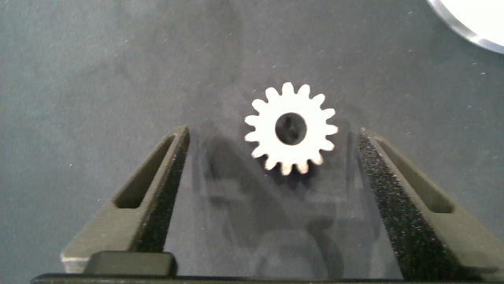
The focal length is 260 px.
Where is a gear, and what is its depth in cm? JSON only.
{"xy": [289, 154], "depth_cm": 11.5}
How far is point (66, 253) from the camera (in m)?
0.063
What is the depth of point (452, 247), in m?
0.066
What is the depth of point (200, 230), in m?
0.145
